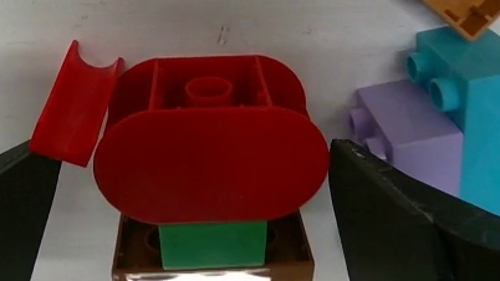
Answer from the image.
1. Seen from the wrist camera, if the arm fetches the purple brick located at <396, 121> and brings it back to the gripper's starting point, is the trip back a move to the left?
Yes.
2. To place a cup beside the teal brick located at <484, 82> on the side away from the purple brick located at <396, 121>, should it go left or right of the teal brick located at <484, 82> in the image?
Right.
